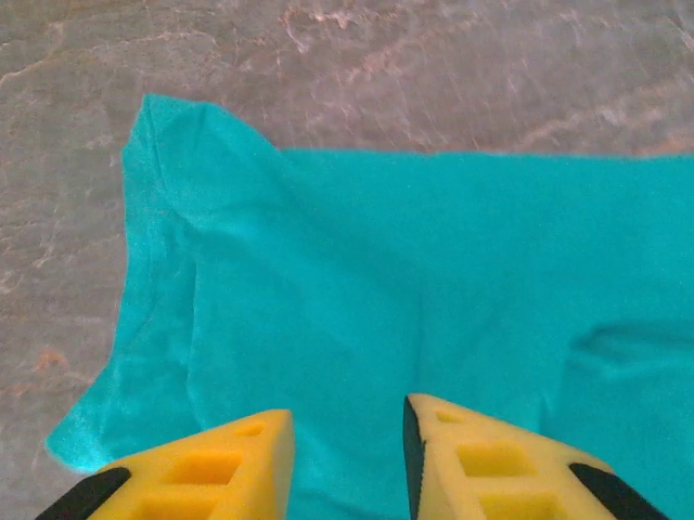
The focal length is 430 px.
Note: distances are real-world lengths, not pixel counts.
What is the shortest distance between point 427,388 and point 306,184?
0.361 feet

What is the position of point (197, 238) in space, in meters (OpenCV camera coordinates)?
(-0.074, -0.011, 0.219)

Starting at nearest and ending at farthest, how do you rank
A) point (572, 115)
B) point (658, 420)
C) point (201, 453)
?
point (201, 453) → point (658, 420) → point (572, 115)

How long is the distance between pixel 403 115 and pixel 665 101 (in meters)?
0.12

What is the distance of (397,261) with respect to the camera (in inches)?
7.83

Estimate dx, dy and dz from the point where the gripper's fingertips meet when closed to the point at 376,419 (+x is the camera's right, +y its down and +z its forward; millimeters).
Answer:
(15, 38, 101)

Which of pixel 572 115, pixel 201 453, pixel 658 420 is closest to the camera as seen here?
pixel 201 453

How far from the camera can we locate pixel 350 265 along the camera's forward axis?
0.669ft

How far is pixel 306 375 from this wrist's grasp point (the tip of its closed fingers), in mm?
111

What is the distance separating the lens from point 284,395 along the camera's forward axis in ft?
0.66

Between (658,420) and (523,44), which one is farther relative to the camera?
(523,44)

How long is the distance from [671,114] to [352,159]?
0.489 ft

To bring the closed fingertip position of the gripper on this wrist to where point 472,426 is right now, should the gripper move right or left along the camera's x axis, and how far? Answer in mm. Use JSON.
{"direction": "right", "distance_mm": 22}

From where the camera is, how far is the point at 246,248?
213 mm

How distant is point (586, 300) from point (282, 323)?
0.459ft

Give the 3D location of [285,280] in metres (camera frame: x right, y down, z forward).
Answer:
(-0.027, 0.009, 0.209)

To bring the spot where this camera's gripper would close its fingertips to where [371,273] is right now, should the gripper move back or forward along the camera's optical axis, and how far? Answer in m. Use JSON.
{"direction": "forward", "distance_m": 0.108}

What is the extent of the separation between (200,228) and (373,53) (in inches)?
5.02

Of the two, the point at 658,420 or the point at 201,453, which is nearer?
the point at 201,453

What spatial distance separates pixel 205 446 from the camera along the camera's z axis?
0.07 meters

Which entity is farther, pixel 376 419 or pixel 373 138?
pixel 373 138

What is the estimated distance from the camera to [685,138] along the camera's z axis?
193mm

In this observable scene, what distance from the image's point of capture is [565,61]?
20.6 cm

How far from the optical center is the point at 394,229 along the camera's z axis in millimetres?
200

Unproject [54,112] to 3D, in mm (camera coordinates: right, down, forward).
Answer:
(-170, -88, 251)

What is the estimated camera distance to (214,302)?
0.700 feet

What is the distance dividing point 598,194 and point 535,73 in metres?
0.07
